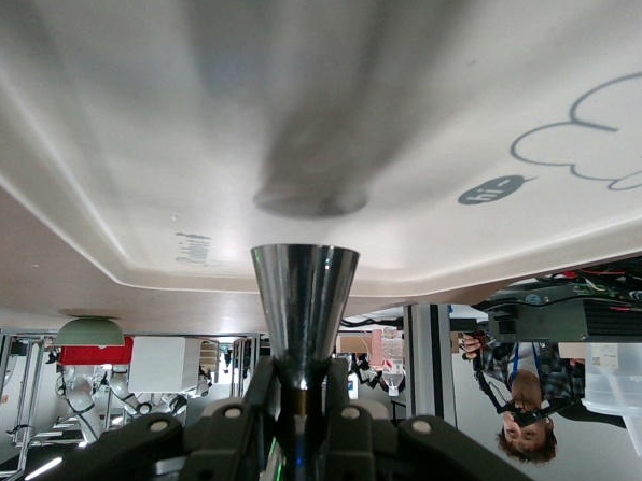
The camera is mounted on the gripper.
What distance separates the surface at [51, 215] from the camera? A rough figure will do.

~13 cm

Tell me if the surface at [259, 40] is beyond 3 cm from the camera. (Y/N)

Y

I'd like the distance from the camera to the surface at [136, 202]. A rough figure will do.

~15 cm

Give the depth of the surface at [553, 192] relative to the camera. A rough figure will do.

~14 cm

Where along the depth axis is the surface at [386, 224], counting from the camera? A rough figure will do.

~18 cm

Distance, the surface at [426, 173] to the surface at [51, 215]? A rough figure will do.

~12 cm

